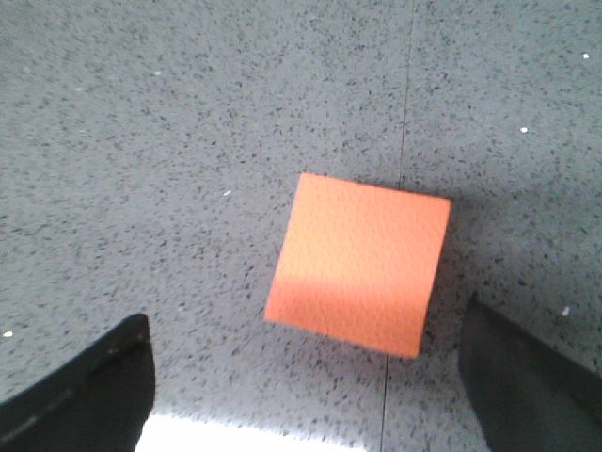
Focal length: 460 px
the orange cube seen at (354, 278) distance from fingertips (m) = 0.055
